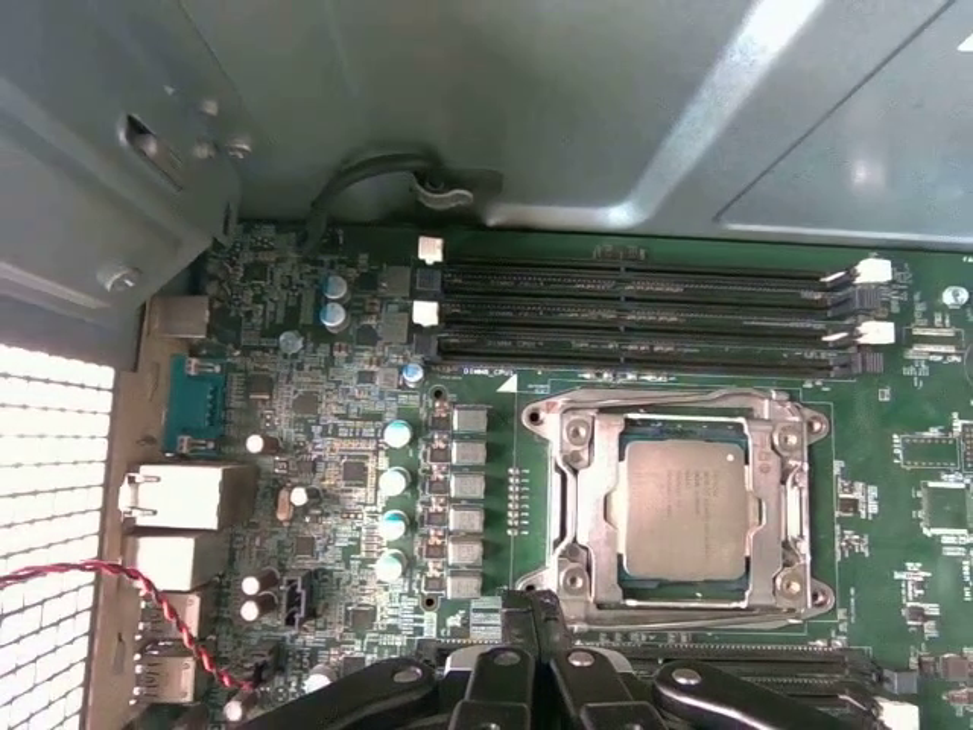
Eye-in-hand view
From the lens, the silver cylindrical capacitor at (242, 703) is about 17.6 centimetres away.
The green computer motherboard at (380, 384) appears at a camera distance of 19.6 centimetres.
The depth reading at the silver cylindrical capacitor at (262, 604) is 17.8 centimetres.
